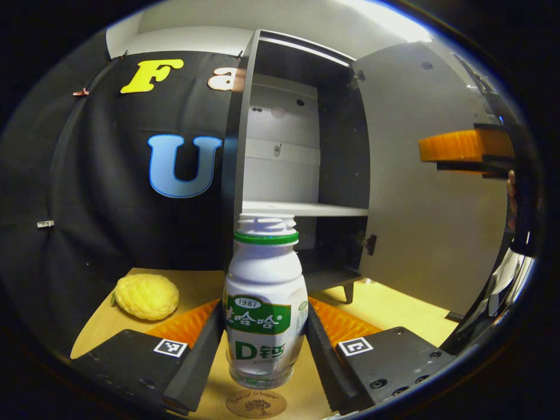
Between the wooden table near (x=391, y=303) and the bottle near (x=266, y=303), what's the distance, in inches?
25.4
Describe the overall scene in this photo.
A wide, fisheye view shows a gripper holding or closing around a white object with green markings above a light wooden surface. Behind it stands a dark cabinet with its door open and a pale interior, next to a black cloth backdrop with colourful letters on it. A yellow, rounded object sits on the surface to the left.
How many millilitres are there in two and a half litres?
There are 2,500 millilitres in two and a half litres.
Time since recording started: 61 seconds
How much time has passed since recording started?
61 seconds have passed since recording started.
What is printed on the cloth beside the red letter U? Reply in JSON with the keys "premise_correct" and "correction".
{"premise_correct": false, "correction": "The letter U is blue, not red; a yellow F and a pale letter a are above it."}
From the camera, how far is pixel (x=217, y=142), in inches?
28.1
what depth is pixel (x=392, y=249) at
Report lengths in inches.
15.4
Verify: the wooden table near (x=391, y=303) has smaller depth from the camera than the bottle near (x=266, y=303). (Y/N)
N
